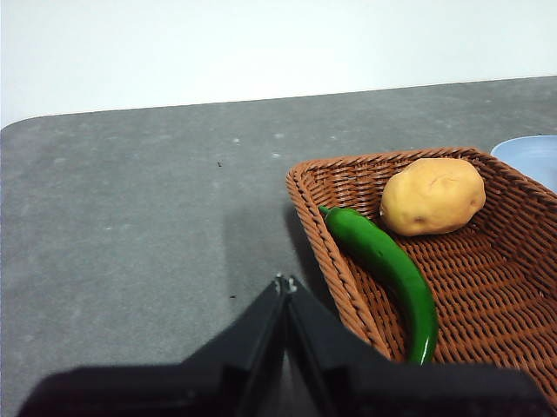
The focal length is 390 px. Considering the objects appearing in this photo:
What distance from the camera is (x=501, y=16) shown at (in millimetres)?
762

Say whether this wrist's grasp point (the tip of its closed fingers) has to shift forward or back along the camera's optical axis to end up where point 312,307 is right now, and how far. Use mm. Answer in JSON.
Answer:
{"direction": "back", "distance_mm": 27}

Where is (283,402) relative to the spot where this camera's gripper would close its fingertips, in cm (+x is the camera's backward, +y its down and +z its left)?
(-9.7, 8.6, 0.1)

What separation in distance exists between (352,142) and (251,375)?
511 mm

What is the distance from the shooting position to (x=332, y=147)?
21.64 inches

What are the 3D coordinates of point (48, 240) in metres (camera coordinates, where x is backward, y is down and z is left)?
(-0.371, 0.029, 0.221)

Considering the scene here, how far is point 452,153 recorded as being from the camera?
371mm

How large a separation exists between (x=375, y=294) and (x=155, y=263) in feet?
0.606

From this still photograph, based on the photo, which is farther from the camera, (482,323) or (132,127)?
(132,127)

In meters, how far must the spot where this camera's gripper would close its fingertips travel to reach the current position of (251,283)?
0.187

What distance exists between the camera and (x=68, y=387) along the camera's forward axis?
0.053 metres

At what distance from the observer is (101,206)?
422 millimetres

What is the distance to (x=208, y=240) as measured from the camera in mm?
367

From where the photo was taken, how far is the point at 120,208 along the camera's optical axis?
417 mm

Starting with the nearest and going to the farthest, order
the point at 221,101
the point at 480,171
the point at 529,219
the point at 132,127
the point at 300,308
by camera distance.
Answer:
the point at 300,308 < the point at 529,219 < the point at 480,171 < the point at 132,127 < the point at 221,101

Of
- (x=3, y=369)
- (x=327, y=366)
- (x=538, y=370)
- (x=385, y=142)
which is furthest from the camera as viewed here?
(x=385, y=142)

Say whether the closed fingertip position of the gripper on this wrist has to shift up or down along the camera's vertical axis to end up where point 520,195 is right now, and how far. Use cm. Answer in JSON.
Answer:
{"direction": "up", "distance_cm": 3.8}

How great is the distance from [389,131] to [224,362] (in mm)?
563

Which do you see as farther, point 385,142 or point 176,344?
point 385,142

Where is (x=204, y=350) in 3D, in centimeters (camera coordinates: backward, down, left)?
(-8.4, 3.0, 1.7)

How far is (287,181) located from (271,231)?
65mm

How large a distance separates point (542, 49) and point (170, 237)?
859mm

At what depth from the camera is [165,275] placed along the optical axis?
0.325 m

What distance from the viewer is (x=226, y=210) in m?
0.411

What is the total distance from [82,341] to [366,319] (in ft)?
0.639

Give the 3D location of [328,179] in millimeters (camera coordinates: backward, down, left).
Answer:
(-361, -27, -40)

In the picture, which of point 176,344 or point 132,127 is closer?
point 176,344
